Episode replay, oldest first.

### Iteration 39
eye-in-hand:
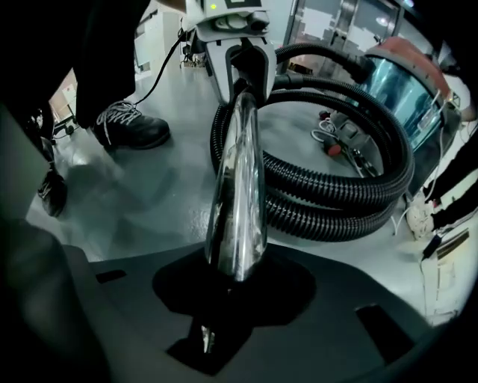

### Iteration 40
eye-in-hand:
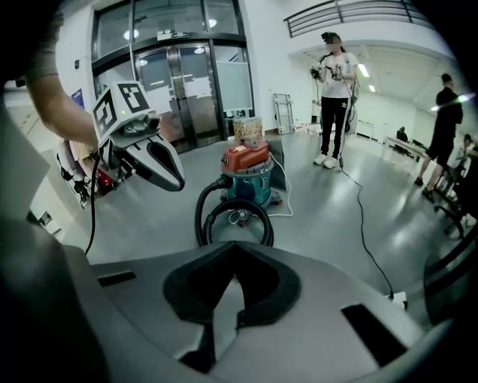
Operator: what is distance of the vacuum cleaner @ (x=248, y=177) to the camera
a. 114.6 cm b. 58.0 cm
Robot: b.
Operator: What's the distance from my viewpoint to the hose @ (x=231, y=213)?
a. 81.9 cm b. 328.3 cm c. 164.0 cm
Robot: a.
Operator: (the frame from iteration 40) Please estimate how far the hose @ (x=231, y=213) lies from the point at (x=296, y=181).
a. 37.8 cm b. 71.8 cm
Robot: b.
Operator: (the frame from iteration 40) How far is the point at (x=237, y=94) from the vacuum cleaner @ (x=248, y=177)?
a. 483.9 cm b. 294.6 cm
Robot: b.
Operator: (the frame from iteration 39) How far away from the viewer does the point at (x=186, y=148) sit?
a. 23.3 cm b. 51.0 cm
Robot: a.
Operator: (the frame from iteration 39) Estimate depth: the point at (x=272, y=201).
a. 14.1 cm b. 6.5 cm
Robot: a.
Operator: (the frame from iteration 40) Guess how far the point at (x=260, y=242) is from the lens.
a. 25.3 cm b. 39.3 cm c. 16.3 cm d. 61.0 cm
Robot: d.
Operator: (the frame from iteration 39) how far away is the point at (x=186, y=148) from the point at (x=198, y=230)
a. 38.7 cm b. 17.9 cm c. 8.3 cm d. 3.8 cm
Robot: b.
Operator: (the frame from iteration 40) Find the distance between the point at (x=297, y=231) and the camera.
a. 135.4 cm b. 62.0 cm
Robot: b.
